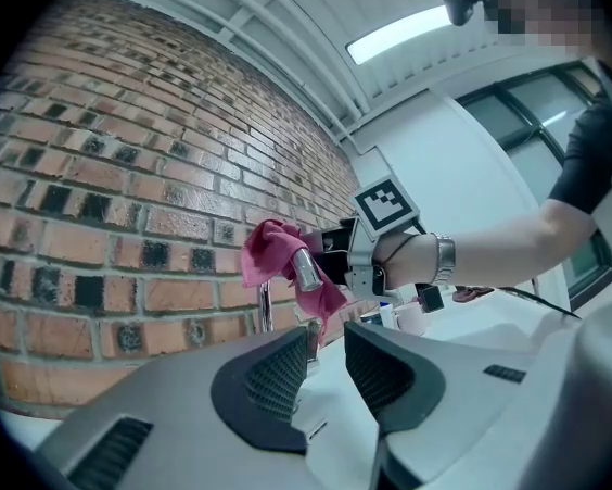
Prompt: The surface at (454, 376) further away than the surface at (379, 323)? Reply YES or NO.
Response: NO.

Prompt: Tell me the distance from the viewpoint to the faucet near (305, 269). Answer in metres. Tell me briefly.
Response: The depth of the faucet near (305, 269) is 0.165 m.

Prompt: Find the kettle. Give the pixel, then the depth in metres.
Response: I don't see any kettle in this image.

